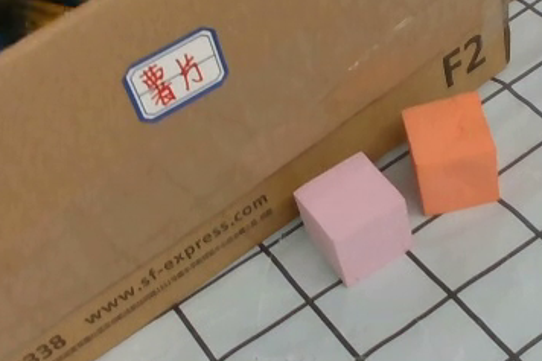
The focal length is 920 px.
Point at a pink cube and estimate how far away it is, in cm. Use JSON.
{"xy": [353, 212], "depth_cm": 38.3}
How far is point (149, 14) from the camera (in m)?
0.314
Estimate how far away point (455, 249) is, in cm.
40.5
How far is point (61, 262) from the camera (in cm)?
35.3
